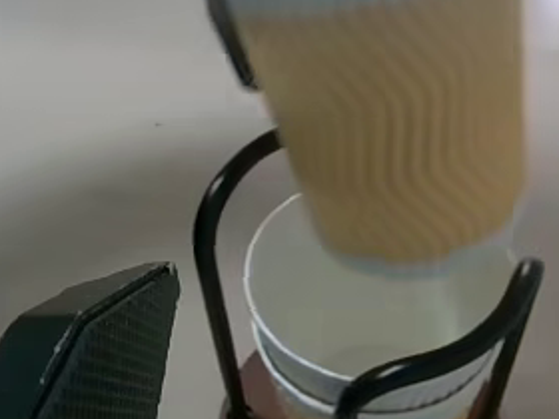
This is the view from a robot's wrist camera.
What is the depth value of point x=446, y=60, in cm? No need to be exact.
14 centimeters
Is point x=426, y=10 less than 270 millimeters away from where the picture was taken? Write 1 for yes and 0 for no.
1
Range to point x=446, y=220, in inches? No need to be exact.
6 inches
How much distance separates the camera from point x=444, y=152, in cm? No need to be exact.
16 centimeters
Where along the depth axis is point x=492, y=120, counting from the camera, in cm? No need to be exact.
16 centimeters
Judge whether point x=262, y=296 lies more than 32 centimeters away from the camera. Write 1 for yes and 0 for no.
0
